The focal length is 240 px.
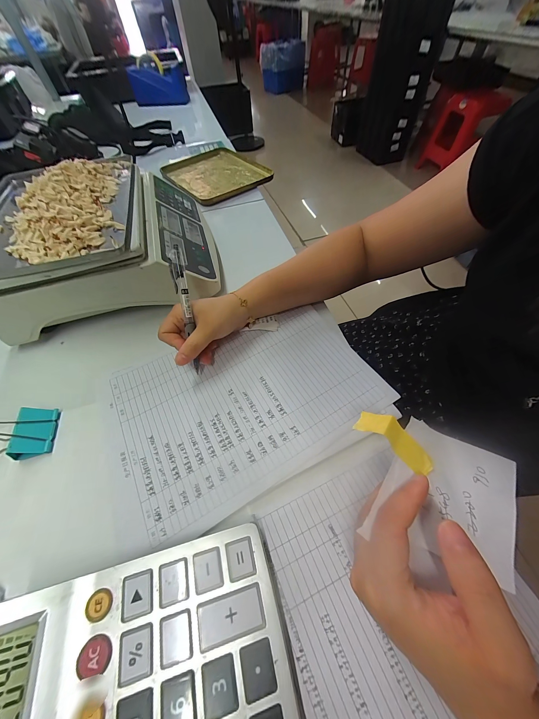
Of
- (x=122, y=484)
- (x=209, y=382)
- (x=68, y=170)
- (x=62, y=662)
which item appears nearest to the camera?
(x=62, y=662)

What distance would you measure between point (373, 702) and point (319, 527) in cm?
9.8

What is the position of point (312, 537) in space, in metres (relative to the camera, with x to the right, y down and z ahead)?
(0.038, 0.154, 0.209)

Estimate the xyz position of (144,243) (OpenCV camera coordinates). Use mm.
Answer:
(-155, -144, 300)

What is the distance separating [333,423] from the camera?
0.255 meters

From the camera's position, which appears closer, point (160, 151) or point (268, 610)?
point (268, 610)

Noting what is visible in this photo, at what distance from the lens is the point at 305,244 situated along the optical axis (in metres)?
1.761

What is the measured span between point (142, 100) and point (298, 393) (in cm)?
144.0

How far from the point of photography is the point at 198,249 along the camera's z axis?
376 millimetres

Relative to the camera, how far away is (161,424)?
26.7 centimetres

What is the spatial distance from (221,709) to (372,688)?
10.0cm

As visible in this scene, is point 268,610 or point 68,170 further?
point 68,170

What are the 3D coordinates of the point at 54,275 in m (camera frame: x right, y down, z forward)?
(-0.242, -0.095, 0.273)

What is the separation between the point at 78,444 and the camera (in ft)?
0.856

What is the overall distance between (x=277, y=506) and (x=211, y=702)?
0.113 meters

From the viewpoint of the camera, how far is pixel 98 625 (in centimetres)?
16.4

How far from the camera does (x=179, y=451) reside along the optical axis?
0.250 meters

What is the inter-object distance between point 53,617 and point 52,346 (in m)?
0.314

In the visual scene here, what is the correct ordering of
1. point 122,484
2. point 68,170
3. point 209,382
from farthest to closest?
1. point 68,170
2. point 209,382
3. point 122,484

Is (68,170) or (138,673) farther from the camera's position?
(68,170)

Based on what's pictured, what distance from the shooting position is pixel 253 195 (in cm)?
54.7

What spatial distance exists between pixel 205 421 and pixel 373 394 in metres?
0.189

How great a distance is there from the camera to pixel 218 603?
174 millimetres
